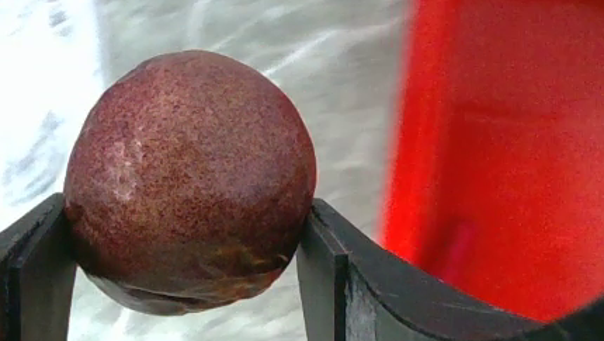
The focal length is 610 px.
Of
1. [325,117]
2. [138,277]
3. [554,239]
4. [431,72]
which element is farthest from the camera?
[325,117]

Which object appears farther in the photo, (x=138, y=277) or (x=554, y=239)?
(x=554, y=239)

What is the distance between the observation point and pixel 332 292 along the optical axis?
0.345 feet

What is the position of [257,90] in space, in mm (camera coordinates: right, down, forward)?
(-9, -16, 125)

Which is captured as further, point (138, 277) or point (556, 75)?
point (556, 75)

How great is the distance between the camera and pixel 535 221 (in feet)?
0.988

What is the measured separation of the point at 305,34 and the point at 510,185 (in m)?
0.126

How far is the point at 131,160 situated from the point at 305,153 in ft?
0.120

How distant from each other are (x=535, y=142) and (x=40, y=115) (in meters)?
0.268

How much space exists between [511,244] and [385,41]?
0.116 metres

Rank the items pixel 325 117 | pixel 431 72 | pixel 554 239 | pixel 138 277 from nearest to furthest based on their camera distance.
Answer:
1. pixel 138 277
2. pixel 431 72
3. pixel 554 239
4. pixel 325 117

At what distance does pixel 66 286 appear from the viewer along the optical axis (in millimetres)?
125

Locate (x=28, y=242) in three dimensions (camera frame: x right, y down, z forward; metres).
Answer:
(-0.049, 0.013, 0.103)

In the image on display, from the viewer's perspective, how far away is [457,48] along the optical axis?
0.311 m

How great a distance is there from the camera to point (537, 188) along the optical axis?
30.2cm

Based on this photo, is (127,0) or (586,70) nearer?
(586,70)

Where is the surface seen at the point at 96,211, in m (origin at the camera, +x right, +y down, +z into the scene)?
(-0.040, 0.008, 0.115)

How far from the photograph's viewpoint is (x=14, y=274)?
92 millimetres

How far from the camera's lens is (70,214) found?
0.122 meters

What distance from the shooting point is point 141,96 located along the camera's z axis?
11.7 cm

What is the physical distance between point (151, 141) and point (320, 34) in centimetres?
22.5

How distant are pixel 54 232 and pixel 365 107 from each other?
22.4cm

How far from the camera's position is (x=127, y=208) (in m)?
0.113
